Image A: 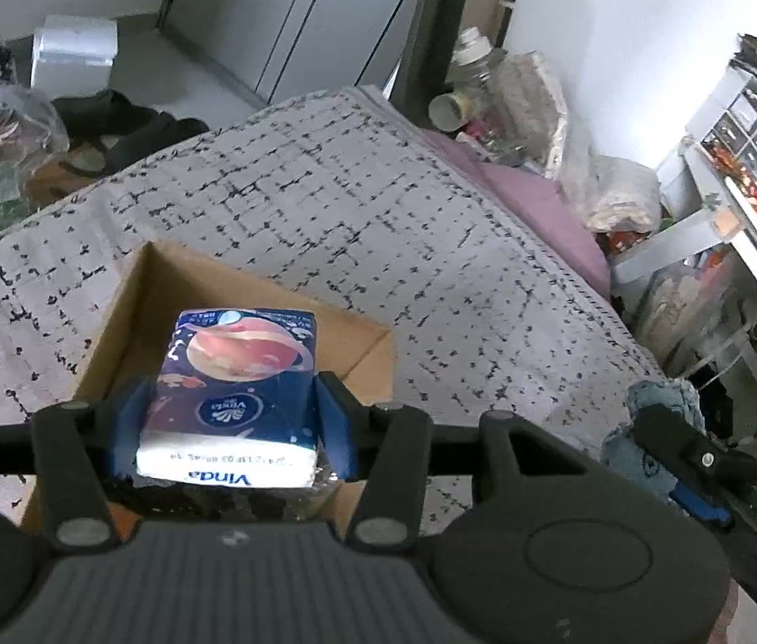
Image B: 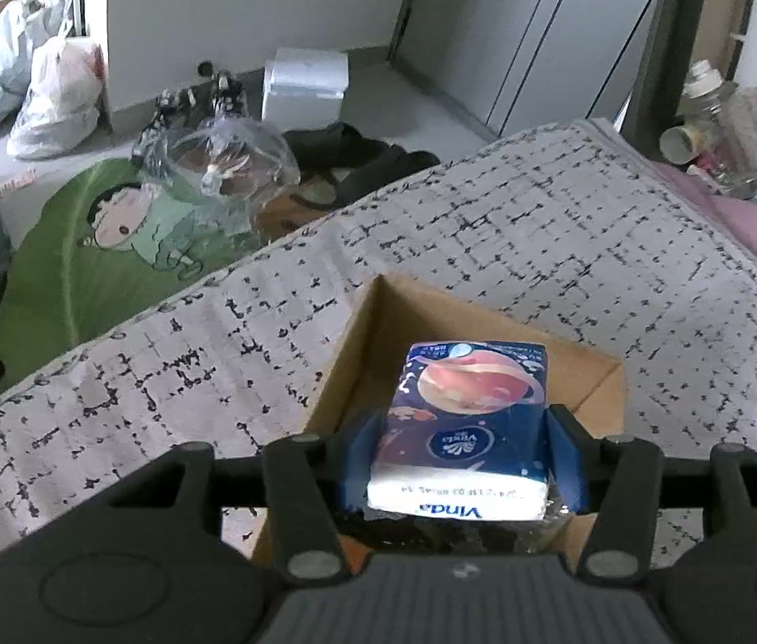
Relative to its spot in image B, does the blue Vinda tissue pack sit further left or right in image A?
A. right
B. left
B

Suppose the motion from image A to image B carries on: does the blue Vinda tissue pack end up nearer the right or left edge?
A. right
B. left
A

